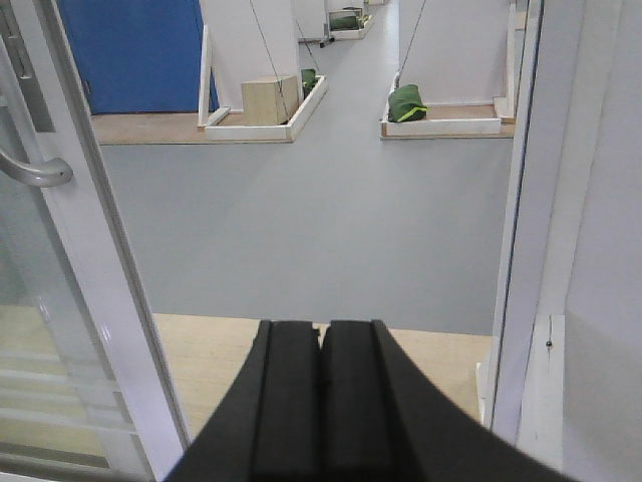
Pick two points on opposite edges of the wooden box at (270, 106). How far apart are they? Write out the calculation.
True span ≈ 26.7 cm
Edges: (270, 76), (270, 125)
Apparent span = 125 - 76 = 49 px
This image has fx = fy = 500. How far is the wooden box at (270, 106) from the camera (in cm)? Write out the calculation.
Distance from the camera = focal length × true span / apparent span = 500 × 26.7 / 49 = 272.4 cm
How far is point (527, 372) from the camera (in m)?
0.597
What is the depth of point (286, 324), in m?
0.113
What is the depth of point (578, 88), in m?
0.452
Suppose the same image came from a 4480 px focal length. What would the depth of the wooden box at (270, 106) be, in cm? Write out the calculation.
Distance from the camera = focal length × true span / apparent span = 4480 × 26.7 / 49 = 2441.1 cm
